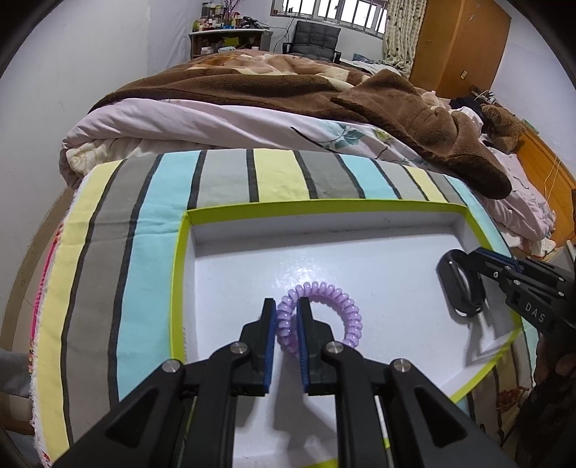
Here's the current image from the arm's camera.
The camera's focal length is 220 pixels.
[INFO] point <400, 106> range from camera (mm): 451
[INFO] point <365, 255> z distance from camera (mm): 165
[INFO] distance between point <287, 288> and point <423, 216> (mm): 149
